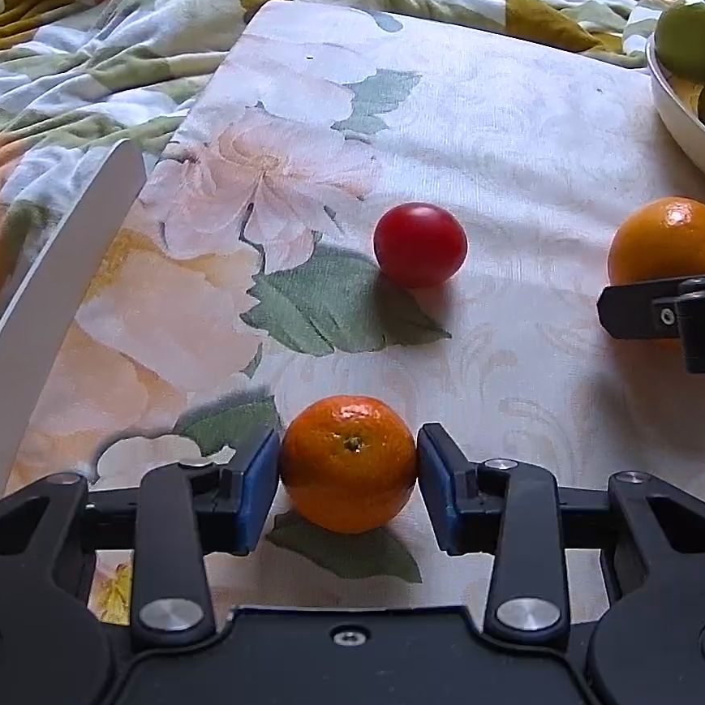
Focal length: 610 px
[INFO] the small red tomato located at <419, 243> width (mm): 32
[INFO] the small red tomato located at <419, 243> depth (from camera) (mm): 196
